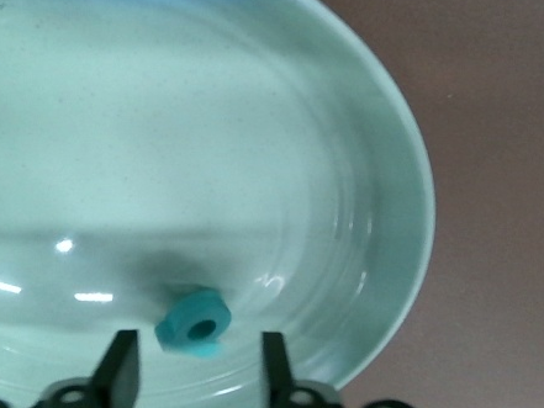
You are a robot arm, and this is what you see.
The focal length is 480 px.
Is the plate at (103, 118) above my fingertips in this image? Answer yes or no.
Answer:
yes
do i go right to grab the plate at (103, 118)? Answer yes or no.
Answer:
no
